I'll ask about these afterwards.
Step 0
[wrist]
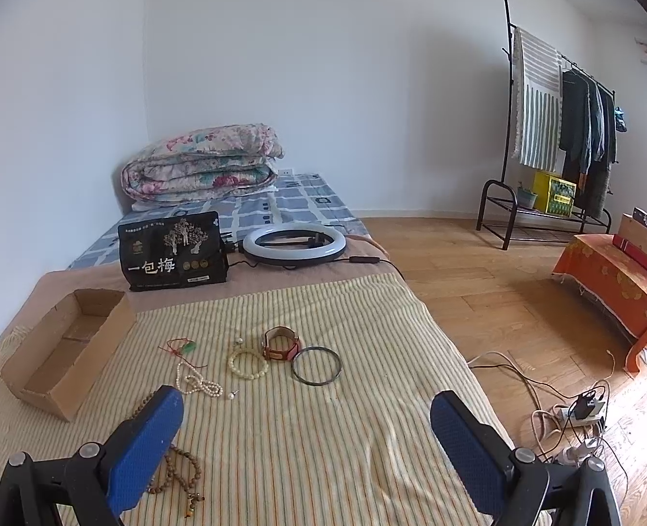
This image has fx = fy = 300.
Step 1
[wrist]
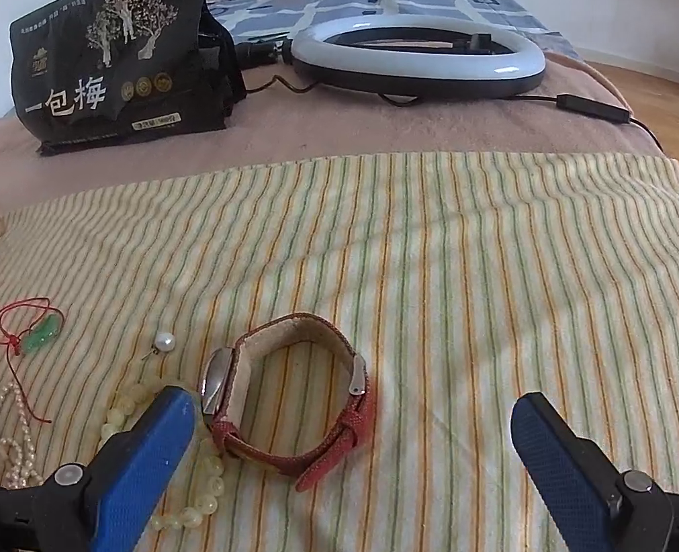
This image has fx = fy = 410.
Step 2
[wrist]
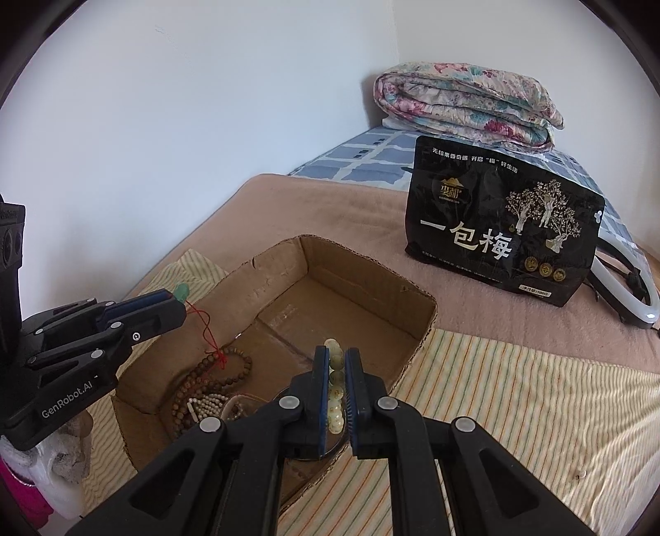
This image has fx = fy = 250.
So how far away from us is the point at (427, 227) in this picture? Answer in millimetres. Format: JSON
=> {"answer_mm": 269}
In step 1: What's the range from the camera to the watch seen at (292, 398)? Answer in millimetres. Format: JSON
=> {"answer_mm": 150}
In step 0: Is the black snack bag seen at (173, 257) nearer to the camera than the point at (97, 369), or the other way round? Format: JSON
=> {"answer": "point at (97, 369)"}
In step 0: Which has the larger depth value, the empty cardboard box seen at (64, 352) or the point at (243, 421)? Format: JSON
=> {"answer": "empty cardboard box seen at (64, 352)"}
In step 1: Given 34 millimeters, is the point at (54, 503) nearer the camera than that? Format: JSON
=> {"answer": false}
